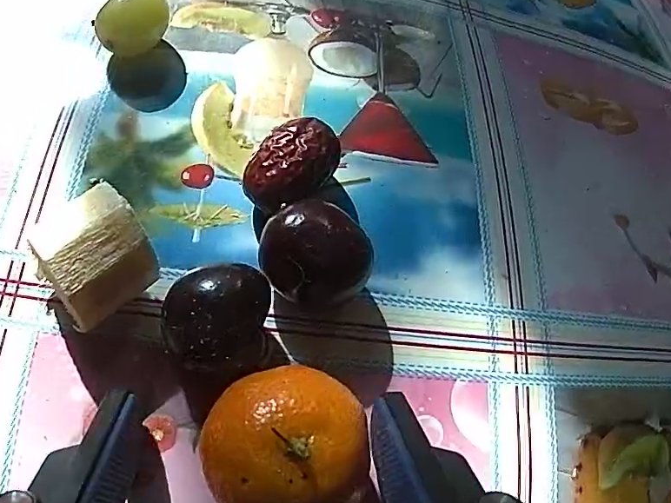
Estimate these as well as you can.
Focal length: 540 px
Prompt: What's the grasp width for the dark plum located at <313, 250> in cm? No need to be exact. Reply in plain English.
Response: The real width of the dark plum located at <313, 250> is roughly 3 cm.

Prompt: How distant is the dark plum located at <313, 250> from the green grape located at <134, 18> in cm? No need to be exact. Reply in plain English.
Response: The Euclidean distance from the green grape located at <134, 18> to the dark plum located at <313, 250> measures 10 cm.

